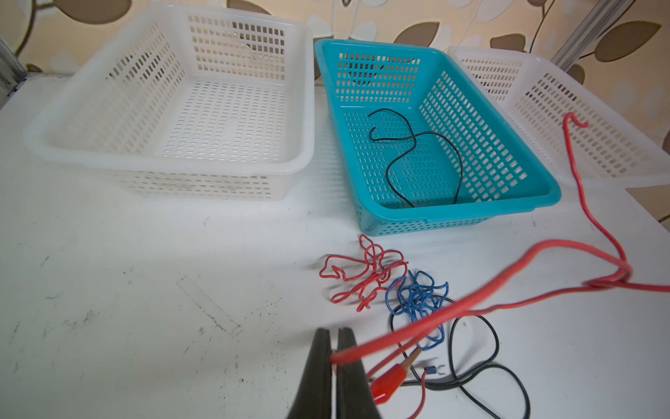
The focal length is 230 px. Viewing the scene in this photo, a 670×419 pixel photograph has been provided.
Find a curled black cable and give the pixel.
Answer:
(434,133)

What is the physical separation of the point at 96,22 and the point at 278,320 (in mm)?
551

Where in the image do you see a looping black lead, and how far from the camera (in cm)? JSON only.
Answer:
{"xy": [497, 342], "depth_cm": 27.4}

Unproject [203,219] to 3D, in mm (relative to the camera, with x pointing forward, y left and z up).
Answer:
(305, 171, -13)

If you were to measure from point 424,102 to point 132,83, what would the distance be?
496 mm

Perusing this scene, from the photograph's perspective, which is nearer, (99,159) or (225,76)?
(99,159)

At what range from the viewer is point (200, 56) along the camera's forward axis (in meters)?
0.438

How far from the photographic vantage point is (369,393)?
0.212 feet

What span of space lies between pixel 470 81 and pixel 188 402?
0.553 meters

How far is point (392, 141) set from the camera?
44.4 centimetres

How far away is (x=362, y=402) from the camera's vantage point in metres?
0.060

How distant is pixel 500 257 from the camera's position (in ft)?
1.125

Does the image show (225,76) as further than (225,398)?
Yes

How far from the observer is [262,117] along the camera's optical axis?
0.424 metres

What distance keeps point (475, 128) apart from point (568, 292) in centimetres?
25.9

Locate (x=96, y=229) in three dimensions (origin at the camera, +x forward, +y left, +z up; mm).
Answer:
(277, 283, -23)

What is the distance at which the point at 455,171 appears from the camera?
410 millimetres

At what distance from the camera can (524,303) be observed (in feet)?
1.012

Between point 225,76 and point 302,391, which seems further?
point 225,76
